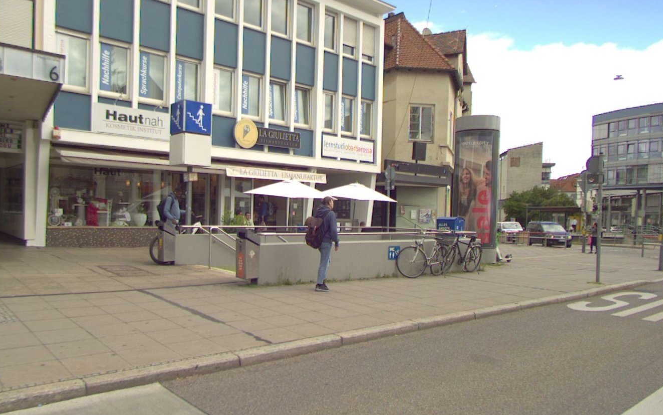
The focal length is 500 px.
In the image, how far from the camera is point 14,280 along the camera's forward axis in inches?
288

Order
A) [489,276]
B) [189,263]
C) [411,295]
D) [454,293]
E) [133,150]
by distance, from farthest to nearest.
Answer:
[133,150] > [489,276] > [189,263] > [454,293] > [411,295]

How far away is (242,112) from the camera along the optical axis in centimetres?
1745

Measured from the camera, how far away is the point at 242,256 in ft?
28.5

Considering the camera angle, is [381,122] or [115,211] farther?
[381,122]

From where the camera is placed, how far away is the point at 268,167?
17105 millimetres

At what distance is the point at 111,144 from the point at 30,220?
306 cm

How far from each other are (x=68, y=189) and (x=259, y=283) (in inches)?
496

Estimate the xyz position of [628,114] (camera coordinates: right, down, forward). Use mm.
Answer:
(42926, -13086, 79132)

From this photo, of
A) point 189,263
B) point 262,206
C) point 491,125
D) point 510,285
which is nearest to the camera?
point 510,285

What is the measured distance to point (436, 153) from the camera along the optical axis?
26.1 m

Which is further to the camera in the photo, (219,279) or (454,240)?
(454,240)

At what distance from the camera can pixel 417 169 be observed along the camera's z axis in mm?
23736

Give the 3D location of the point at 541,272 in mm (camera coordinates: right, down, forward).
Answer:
(5833, 1744, 14808)

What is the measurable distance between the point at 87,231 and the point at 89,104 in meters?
3.53

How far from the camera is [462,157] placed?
57.6ft

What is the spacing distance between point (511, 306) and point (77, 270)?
780 cm

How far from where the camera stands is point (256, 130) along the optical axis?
57.1ft

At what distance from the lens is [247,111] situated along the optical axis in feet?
57.7

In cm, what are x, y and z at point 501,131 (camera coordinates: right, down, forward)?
(553, -239, 1731)

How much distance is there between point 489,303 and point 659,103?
266ft

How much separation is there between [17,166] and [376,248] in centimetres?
1206
